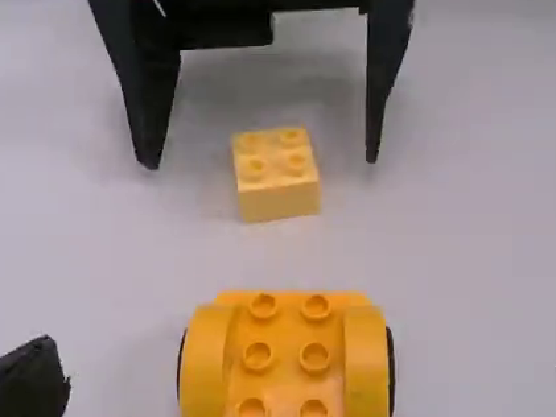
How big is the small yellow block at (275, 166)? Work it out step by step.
Real size ≈ 3.9 cm
Edges: (271, 130), (282, 218)
Size in pixels = √((282 − 271)² + (218 − 130)²) = 89 px
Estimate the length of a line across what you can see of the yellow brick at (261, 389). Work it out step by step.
Real size ≈ 5.5 cm
Edges: (181, 389), (387, 389)
Size in pixels = 387 − 181 = 206 px
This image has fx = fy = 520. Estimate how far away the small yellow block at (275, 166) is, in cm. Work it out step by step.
Distance = focal length × real size / size in pixels = 520 × 3.9 / 89 = 22.8 cm
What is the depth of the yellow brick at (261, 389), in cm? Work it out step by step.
Distance = focal length × real size / size in pixels = 520 × 5.5 / 206 = 13.9 cm
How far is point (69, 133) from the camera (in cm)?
25.6
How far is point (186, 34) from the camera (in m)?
0.257
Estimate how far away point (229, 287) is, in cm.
19.1
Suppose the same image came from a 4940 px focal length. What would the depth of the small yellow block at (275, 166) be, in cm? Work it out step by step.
Distance = focal length × real size / size in pixels = 4940 × 3.9 / 89 = 216.5 cm
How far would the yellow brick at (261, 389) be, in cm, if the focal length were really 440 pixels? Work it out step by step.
Distance = focal length × real size / size in pixels = 440 × 5.5 / 206 = 11.7 cm
